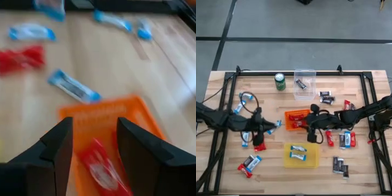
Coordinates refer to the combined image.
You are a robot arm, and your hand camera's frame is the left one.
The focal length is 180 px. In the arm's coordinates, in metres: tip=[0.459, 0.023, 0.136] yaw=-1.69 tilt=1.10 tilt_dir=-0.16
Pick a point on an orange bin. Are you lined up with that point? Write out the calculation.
Orange bin: at (138, 117)
Spot straight below the gripper: (82, 189)
Error right in the image ≈ 0.072 m
Error up in the image ≈ 0.080 m
Image right, in the arm's axes = (cos(yaw), sin(yaw)) = (cos(-1.69), sin(-1.69)) = (-0.119, -0.993)
Image up, in the arm's axes = (-sin(yaw), cos(yaw)) = (0.993, -0.119)
Move = error right × image right + error up × image up = 0.072 × (-0.119, -0.993) + 0.080 × (0.993, -0.119) = (0.071, -0.081) m
Goal = tip + move = (0.459, 0.023) + (0.071, -0.081) = (0.530, -0.058) m
Distance to move = √(0.071² + (-0.081)²) = 0.108 m
Lined up (within 0.02 m)? 0.108 ≥ 0.02, so no
